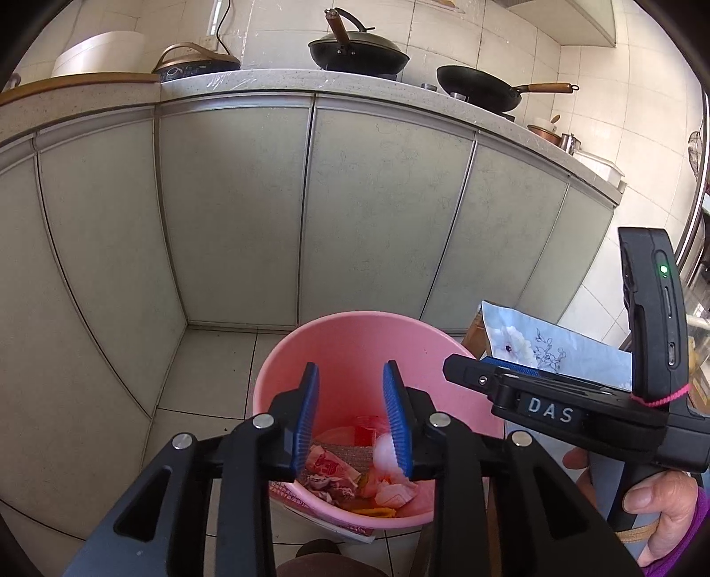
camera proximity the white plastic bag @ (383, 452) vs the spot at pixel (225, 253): the white plastic bag @ (383, 452)
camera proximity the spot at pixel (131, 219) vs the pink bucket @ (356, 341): the pink bucket @ (356, 341)
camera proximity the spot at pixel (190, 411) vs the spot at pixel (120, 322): the spot at pixel (120, 322)
